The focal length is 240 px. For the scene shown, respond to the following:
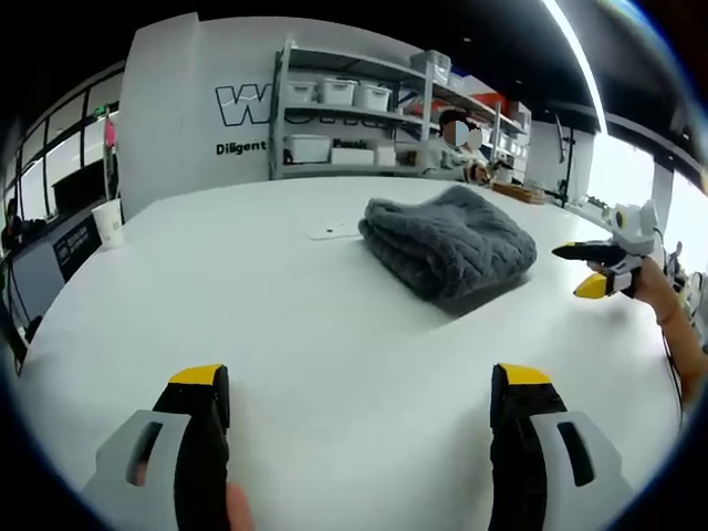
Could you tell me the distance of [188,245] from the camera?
0.284 metres

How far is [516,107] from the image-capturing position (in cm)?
326.6

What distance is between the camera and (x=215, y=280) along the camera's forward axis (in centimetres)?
21.2

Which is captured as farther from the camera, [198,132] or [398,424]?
[198,132]

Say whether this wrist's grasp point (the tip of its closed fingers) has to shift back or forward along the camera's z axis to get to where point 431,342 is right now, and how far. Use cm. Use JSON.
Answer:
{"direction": "forward", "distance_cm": 3.8}

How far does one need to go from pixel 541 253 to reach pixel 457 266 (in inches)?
12.62

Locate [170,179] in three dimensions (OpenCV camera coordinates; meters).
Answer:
(-1.853, -0.846, 1.656)

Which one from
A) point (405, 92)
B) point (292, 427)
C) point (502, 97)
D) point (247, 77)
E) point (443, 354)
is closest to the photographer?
point (292, 427)

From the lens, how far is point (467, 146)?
1523mm

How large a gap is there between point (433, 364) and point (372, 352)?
0.043 metres

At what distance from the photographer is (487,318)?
188mm

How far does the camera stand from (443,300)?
0.690 feet

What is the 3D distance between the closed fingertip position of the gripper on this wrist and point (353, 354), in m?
0.028

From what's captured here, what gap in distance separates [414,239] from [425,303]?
5.8 cm

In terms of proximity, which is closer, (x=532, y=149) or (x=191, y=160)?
(x=191, y=160)

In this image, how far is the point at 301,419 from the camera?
0.342ft

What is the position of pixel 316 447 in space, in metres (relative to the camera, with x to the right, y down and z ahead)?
(-0.021, 0.091, 0.091)

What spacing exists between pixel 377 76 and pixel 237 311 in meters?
2.949

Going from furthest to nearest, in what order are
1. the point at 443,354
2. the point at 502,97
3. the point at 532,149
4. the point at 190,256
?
the point at 532,149
the point at 502,97
the point at 190,256
the point at 443,354

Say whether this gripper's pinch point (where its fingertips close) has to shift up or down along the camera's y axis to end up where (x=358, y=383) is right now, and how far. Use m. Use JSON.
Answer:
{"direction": "down", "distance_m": 0.021}

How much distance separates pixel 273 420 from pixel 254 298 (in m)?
0.118

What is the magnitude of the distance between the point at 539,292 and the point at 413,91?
3.270 metres

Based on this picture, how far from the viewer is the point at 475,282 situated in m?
0.181

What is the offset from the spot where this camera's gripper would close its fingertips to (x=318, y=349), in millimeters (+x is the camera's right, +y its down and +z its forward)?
(-25, 7, 28)

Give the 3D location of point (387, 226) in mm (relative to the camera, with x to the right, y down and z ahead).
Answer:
(29, -38, 227)

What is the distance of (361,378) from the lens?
13.3 cm
